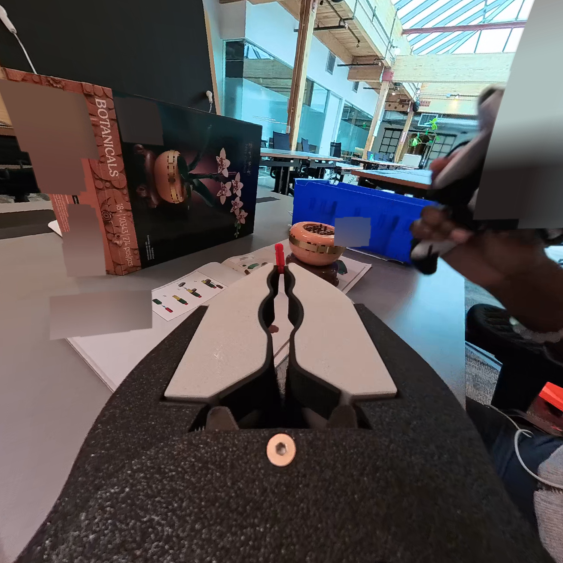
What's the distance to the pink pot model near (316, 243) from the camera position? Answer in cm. 30.6 centimetres.
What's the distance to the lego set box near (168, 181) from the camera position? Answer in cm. 30.3 centimetres.
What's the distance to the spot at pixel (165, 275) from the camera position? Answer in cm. 31.3 centimetres.
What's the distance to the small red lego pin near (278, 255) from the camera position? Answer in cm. 13.0 centimetres.
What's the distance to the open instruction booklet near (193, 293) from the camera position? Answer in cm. 28.6 centimetres.
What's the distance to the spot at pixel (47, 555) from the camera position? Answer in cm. 4.0 centimetres.
